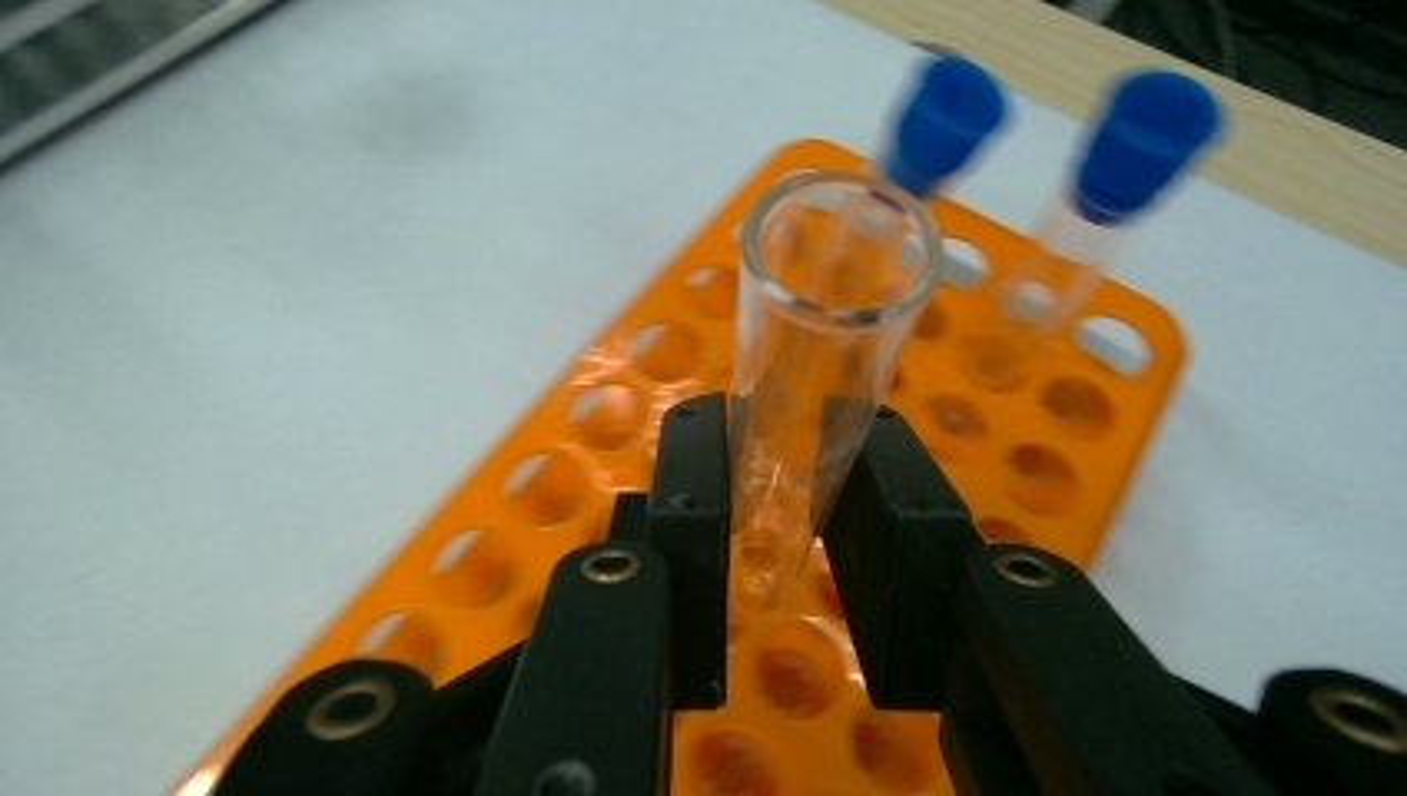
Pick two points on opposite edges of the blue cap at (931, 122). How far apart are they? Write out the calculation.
True size ≈ 1.2 cm
Endpoints: (904, 109), (976, 145)
Size in pixels = √((976 - 904)² + (145 - 109)²) = 80 px
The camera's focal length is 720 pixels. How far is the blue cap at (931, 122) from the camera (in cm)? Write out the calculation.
Distance from the camera = focal length · true size / size in pixels = 720 · 1.2 / 80 = 10.8 cm
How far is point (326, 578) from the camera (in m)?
0.200
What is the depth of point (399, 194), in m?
0.267
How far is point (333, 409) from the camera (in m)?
0.225
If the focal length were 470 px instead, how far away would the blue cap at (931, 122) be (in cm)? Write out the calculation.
Distance from the camera = focal length · true size / size in pixels = 470 · 1.2 / 80 = 7.0 cm
